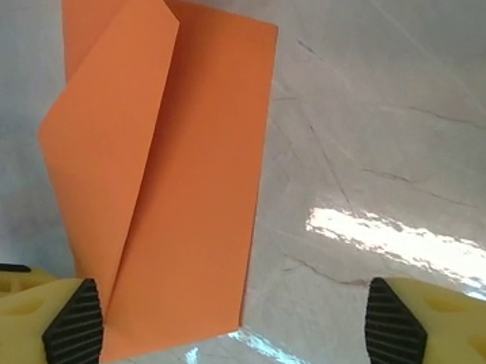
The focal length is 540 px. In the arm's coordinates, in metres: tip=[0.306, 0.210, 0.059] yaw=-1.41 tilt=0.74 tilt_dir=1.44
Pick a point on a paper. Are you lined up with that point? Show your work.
Paper: at (183, 184)
Where the gripper would land if it went straight down: (368, 207)
Gap right in the picture ~ -0.065 m
Gap up in the picture ~ -0.011 m, after correcting for the viewing angle (in raw pixels, the point is above the landing spot)
Picture right, in the arm's axes = (cos(yaw), sin(yaw)) = (cos(-1.41), sin(-1.41)) = (0.160, -0.987)
Picture up, in the arm's axes = (-sin(yaw), cos(yaw)) = (0.987, 0.160)
Move = gap right * picture right + gap up * picture up = -0.065 * (0.160, -0.987) + (-0.011) * (0.987, 0.160) = (-0.021, 0.062) m
New position = tip + move = (0.306, 0.210) + (-0.021, 0.062) = (0.285, 0.272) m
Length of the move = sqrt((-0.021)**2 + 0.062**2) = 0.065 m
Lined up (within 0.02 m)? 0.065 >= 0.02, so no
